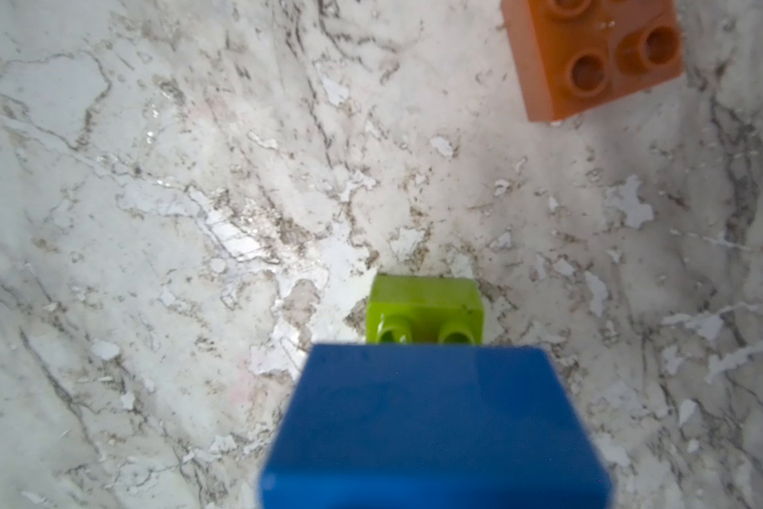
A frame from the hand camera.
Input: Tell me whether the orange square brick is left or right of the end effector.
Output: right
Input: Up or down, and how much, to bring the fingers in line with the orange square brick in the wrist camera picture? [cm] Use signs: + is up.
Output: 9.0
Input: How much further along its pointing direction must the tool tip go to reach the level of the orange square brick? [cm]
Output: 3.2
